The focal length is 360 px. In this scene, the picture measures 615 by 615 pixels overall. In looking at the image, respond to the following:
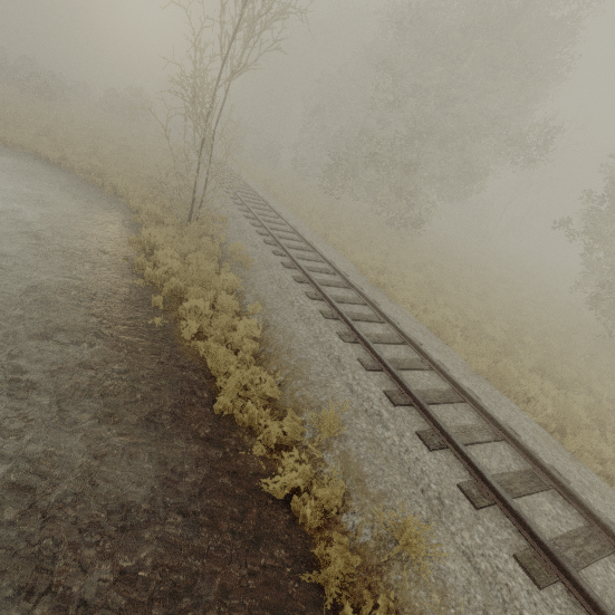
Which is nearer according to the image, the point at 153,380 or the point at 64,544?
the point at 64,544

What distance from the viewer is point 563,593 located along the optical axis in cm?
470

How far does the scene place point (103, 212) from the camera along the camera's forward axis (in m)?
12.4

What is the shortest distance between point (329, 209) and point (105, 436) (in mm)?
22705

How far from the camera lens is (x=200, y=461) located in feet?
17.4

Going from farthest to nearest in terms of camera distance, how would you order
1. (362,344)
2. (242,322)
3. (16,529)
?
(362,344) → (242,322) → (16,529)

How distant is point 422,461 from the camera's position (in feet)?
19.3

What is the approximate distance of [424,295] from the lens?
13.9 metres

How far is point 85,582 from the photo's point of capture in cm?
370

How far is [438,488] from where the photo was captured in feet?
18.2

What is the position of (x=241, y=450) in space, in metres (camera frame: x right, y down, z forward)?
(-1.06, 2.25, 5.71)

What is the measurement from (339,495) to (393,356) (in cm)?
406

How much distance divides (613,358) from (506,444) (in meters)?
11.3

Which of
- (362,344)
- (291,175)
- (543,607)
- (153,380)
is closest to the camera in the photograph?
(543,607)

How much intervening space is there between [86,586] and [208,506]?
58.3 inches

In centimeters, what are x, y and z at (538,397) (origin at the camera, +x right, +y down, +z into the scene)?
(585, 228, 953)

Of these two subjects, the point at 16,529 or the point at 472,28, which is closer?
the point at 16,529

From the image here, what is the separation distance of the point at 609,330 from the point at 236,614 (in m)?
18.0

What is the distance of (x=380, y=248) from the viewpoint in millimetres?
20393

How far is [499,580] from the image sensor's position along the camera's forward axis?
15.1 feet

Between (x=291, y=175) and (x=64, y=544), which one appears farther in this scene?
(x=291, y=175)
